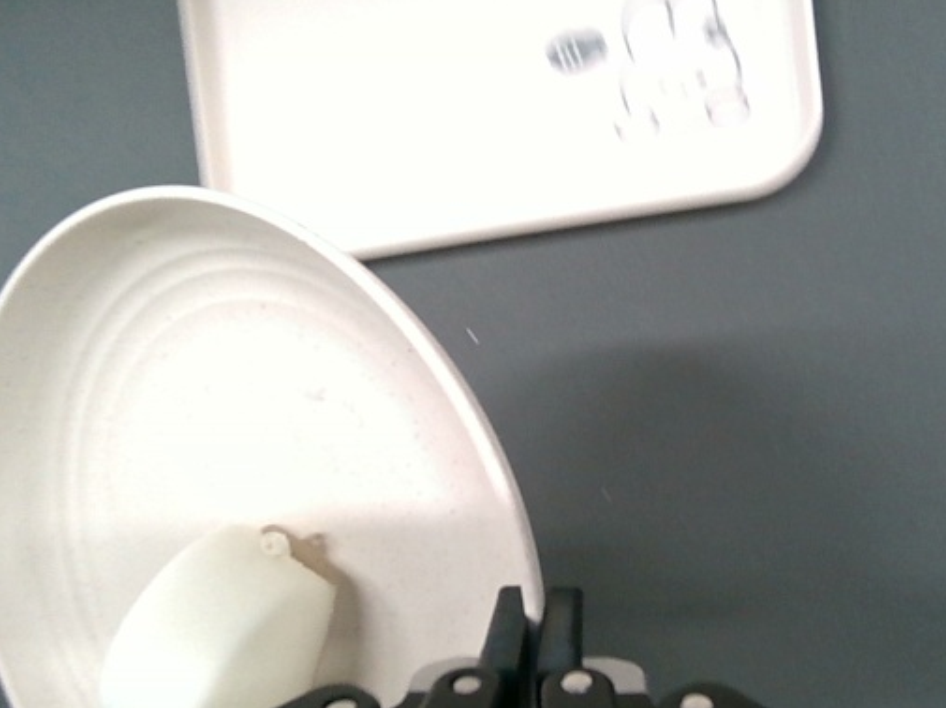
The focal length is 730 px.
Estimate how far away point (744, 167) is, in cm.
31.8
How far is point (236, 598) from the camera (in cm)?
19.0
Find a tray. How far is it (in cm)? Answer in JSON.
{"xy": [435, 103], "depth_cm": 35.1}
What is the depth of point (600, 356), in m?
0.343
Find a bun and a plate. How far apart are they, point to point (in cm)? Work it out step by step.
Bun: pixel (214, 652), depth ~ 18.4 cm
Plate: pixel (195, 401), depth ~ 19.8 cm
Offset across the image ~ 6.5 cm
Depth offset = 19.8 - 18.4 = 1.4 cm
Total distance = sqrt(offset across the image**2 + depth offset**2) = sqrt(6.5**2 + 1.4**2) = 6.6 cm
